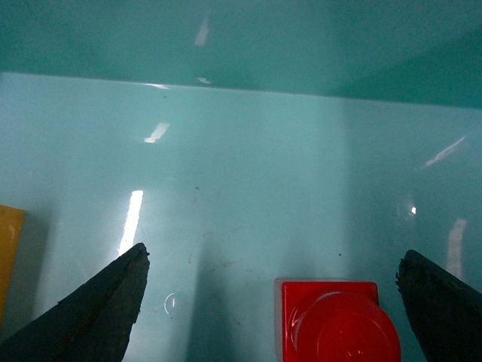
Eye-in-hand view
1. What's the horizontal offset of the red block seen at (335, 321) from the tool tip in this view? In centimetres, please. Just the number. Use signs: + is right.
1.5
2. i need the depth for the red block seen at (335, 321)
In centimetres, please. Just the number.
7.8
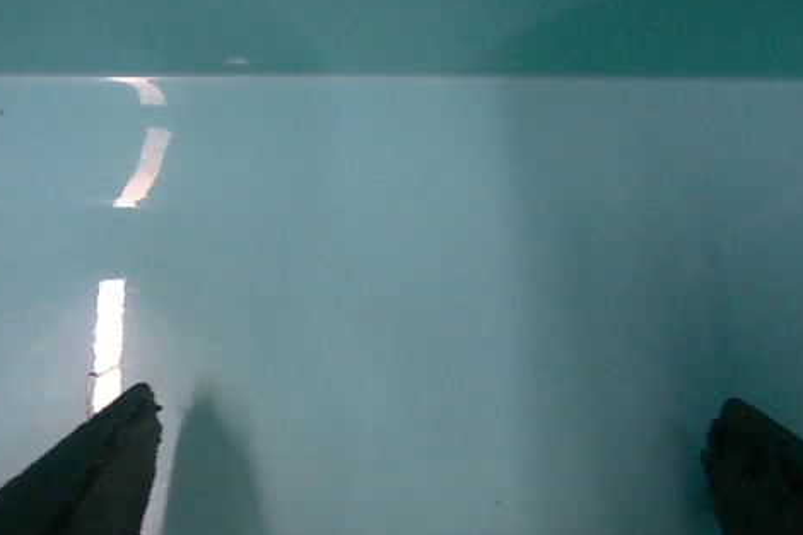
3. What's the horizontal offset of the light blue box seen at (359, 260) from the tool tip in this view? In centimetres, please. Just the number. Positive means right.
-1.1
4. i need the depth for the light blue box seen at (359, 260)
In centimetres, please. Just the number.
11.6
